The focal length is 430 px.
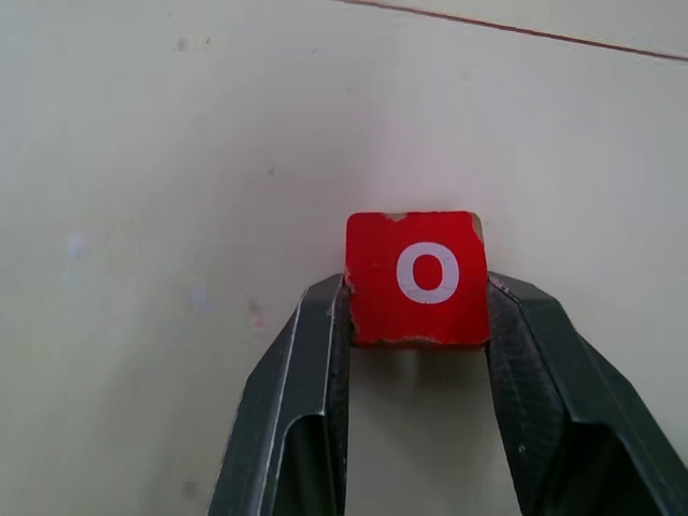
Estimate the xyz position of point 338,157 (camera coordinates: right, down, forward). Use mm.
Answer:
(0, -30, 126)

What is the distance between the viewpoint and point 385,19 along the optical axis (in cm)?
14.8

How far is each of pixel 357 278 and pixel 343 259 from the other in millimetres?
17

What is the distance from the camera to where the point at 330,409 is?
0.062m

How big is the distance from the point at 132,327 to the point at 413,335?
0.070 meters

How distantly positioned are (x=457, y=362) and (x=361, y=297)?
0.099ft

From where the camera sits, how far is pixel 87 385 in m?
0.101

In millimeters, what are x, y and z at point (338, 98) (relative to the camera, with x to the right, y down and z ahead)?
(0, -51, 135)

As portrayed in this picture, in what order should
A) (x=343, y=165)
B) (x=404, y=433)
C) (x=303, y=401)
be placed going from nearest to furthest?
(x=303, y=401), (x=404, y=433), (x=343, y=165)

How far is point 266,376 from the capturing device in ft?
0.221

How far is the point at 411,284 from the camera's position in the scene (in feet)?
0.310

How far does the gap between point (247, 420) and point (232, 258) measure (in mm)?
59

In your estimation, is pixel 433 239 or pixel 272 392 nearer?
pixel 272 392

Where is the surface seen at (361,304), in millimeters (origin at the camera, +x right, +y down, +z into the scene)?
(5, 11, 95)

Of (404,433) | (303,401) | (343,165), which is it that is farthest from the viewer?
(343,165)

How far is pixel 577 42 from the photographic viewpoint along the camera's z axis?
14.6 cm

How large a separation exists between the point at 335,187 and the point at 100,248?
0.067 m

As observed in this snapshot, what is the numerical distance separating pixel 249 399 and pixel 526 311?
0.049 meters

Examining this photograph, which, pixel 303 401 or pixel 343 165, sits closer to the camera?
pixel 303 401

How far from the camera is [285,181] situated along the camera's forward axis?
12.3 centimetres

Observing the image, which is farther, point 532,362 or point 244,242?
point 244,242

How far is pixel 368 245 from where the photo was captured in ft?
0.326

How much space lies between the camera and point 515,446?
7.4 cm
